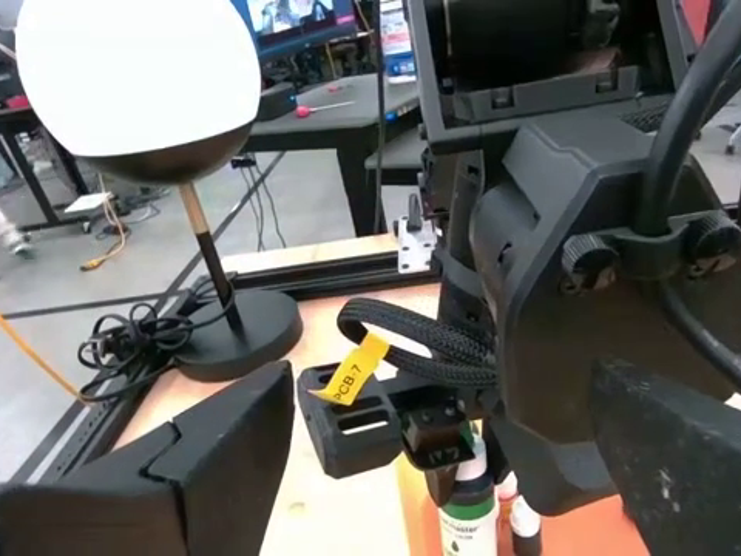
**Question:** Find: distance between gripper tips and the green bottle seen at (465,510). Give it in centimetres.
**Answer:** 19.3 centimetres

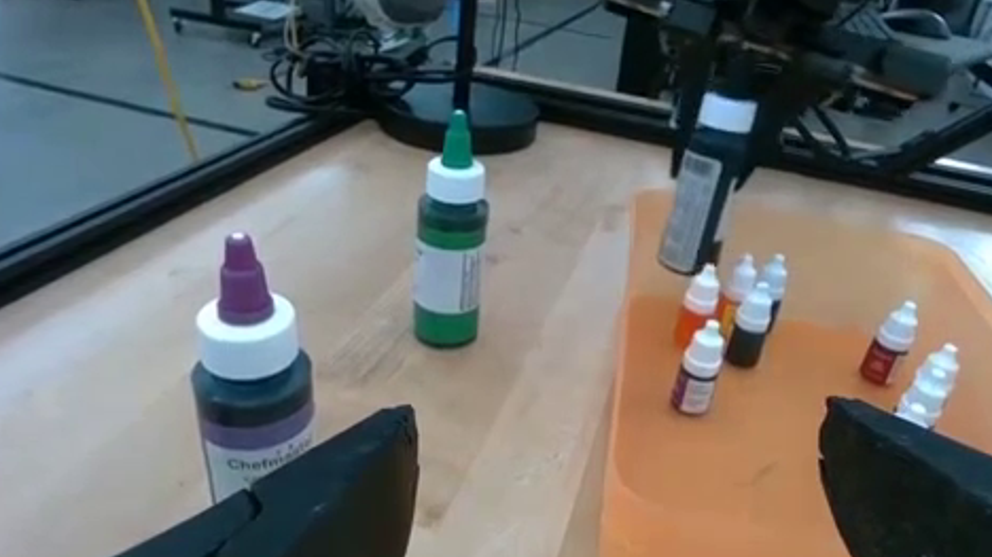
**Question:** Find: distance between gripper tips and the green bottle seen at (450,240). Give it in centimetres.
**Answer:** 23.3 centimetres

